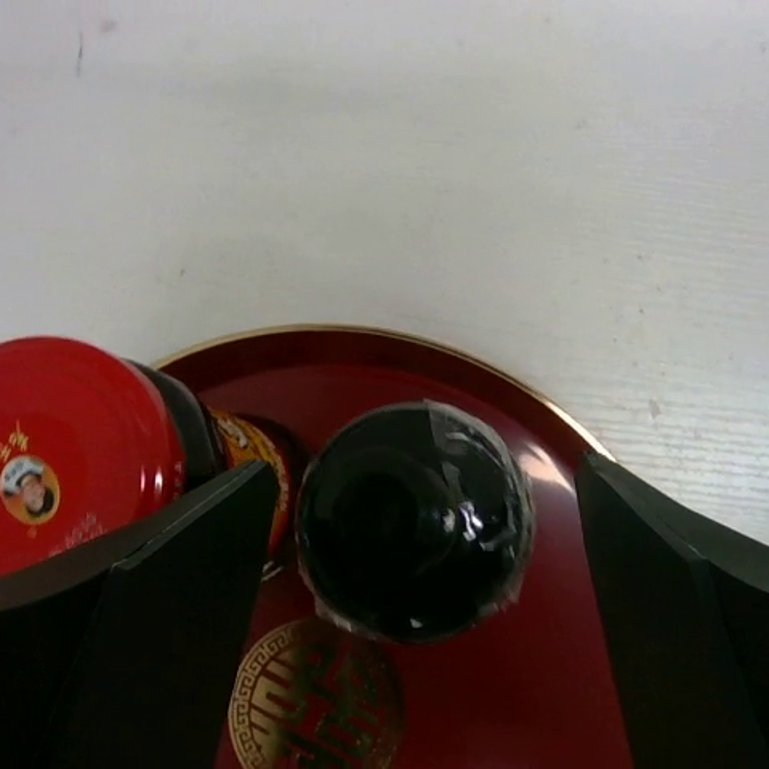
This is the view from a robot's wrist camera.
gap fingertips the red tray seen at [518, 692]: 139 mm
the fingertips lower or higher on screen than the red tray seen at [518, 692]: higher
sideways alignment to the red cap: 78 mm to the left
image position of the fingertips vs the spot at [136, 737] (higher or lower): higher
